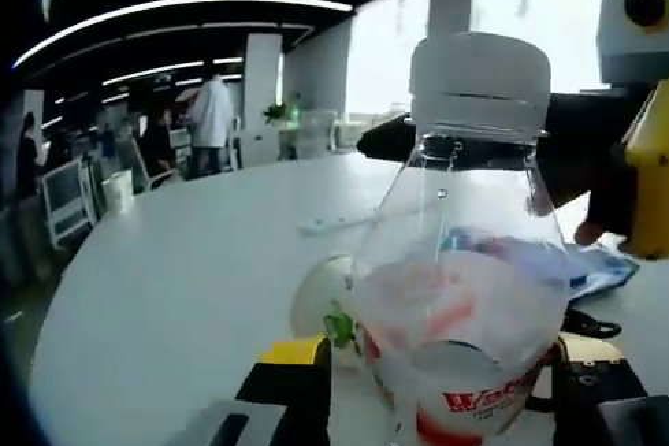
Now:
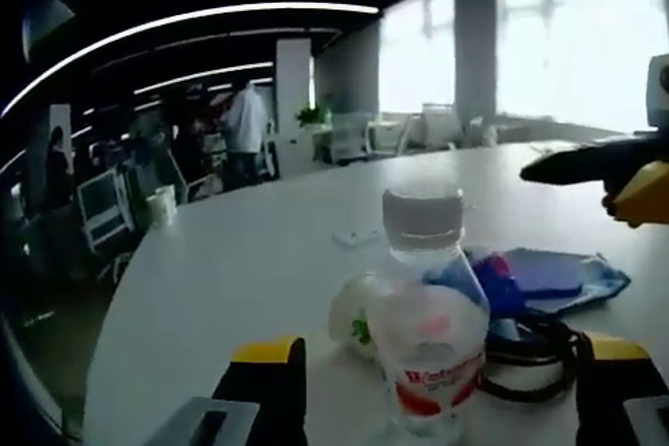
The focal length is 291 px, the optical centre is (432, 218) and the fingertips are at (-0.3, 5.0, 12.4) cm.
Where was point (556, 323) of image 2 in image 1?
[575, 313]
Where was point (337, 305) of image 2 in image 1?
[300, 297]
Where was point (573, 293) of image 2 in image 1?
[578, 283]
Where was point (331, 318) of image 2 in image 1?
[293, 311]
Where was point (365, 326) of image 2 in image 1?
[346, 322]
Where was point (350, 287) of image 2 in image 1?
[316, 274]
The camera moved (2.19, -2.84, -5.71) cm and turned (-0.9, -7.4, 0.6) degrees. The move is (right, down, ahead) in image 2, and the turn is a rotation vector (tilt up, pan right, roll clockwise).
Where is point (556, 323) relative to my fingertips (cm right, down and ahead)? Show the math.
Same point in image 1: (575, 313)
Lens distortion: noticeable, but triangulation still works here
With the camera's turn undone = (575, 313) rotated by (0.9, 7.4, -0.6) degrees = (625, 313)
Disparity in x = 625 - 556 = 69 px
Pixels from centre = 625 - 432 = 193 px
Depth = (focal length * move right - pixels from centre * move ahead) / disparity = (291 * 2.19 - 193 * (-5.71)) / 69 = (637.29 - (-1102.03)) / 69 = 1739.32 / 69 = 25.2 cm
Right of the camera: about 12.1 cm
Down from the camera: about 10.3 cm
From the fingertips = (right, down, depth) - fingertips = (12.1, 10.3, 25.2) - (-0.3, 5.0, 12.4) = (12.4, 5.3, 12.8) cm
Between the fingers? no
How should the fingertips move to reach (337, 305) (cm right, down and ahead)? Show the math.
Same point in image 1: (300, 297)
Lens distortion: too large to triangulate
Depth by eye: about 22.9 cm
Right of the camera: about -8.1 cm
Down from the camera: about 7.4 cm
From the fingertips = (right, down, depth) - fingertips = (-8.1, 7.4, 22.9) - (-0.3, 5.0, 12.4) = (-7.8, 2.4, 10.5) cm
Between the fingers? no
